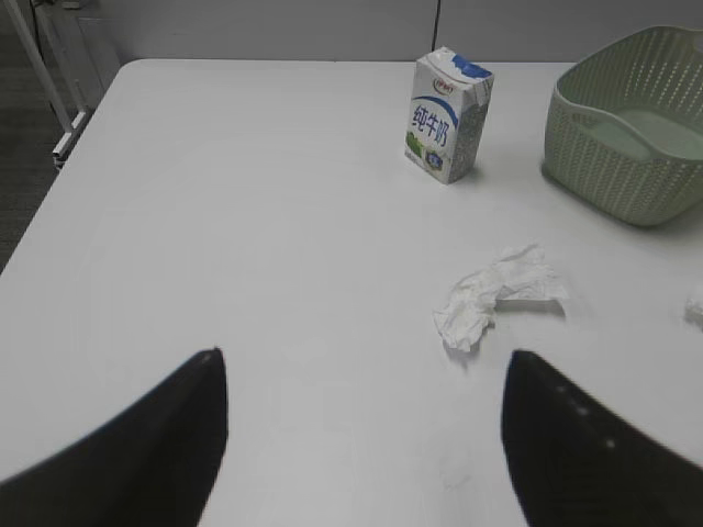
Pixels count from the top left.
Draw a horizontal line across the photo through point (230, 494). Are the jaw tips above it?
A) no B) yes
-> B
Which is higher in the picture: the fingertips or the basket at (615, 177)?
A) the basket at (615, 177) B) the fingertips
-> A
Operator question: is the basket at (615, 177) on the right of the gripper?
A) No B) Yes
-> B
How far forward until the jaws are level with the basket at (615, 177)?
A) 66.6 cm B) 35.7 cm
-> B
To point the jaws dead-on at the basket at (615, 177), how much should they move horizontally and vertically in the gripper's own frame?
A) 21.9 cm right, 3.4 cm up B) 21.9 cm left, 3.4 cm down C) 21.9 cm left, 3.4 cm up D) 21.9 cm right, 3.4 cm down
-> D
